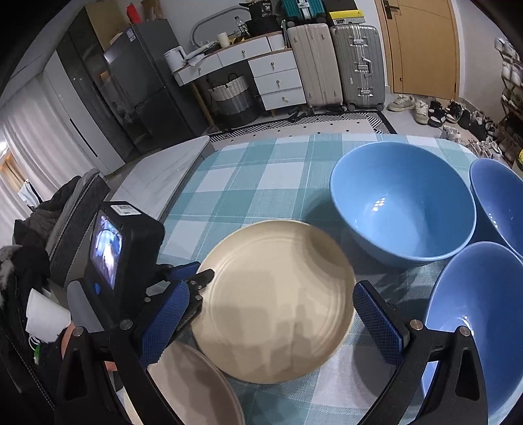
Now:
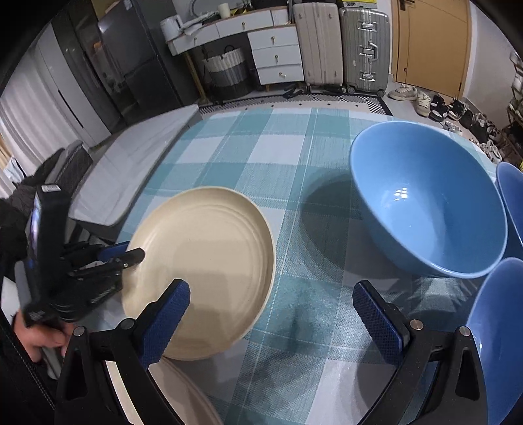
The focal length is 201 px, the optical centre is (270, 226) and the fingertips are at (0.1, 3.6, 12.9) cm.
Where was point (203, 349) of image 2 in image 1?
[222, 348]
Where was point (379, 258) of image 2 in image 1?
[368, 259]
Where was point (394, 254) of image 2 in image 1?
[378, 255]
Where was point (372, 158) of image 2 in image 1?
[352, 178]
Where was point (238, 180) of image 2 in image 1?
[250, 204]
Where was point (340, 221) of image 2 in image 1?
[334, 232]
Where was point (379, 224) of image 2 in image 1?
[359, 234]
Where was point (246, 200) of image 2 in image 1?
[257, 220]
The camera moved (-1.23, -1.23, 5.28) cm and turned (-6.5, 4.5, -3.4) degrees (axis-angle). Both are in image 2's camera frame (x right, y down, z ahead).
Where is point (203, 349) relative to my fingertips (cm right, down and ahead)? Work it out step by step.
In image 1: (222, 348)
Lens distortion: too large to triangulate
Estimated depth ≈ 15.5 cm
Right of the camera ≈ -6.3 cm
Down from the camera ≈ 11.6 cm
Offset = (right, down, depth) − fingertips = (-6.3, 11.6, 15.5) − (0.1, 3.6, 12.9) = (-6.4, 8.0, 2.6) cm
Between the fingers? no
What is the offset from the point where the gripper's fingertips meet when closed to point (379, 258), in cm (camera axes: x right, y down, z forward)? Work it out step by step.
In image 1: (368, 259)
Lens distortion: too large to triangulate
Estimated depth ≈ 18.1 cm
Right of the camera ≈ 11.1 cm
Down from the camera ≈ 3.2 cm
Offset = (right, down, depth) − fingertips = (11.1, 3.2, 18.1) − (0.1, 3.6, 12.9) = (11.0, -0.4, 5.2) cm
Between the fingers? no
